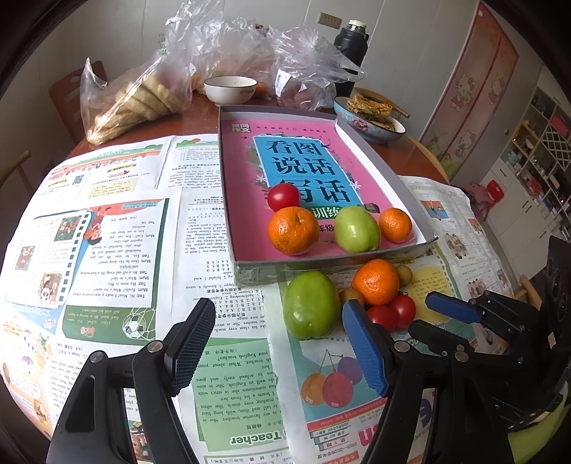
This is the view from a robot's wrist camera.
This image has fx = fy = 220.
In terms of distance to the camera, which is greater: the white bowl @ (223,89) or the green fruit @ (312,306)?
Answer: the white bowl
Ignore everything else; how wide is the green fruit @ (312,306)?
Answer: 4.1 cm
